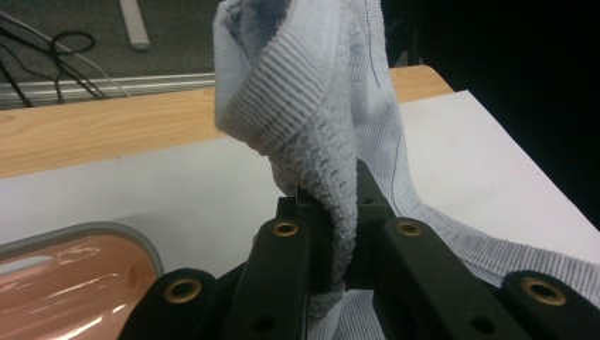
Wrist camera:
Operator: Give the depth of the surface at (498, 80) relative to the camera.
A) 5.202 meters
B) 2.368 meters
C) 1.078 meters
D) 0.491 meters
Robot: C) 1.078 meters
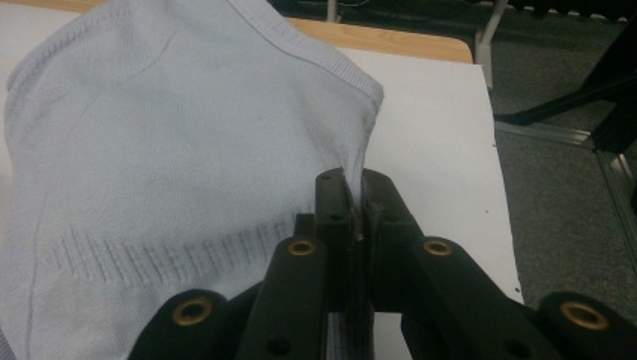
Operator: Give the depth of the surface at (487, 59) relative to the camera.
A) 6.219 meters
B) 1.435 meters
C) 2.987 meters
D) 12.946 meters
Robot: B) 1.435 meters
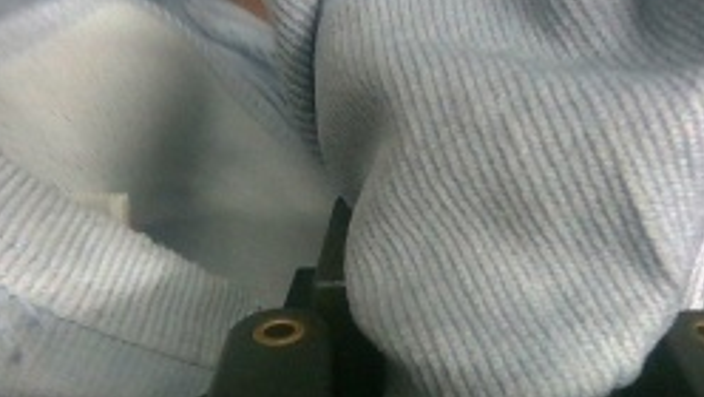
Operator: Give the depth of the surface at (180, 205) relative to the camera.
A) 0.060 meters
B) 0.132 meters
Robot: B) 0.132 meters
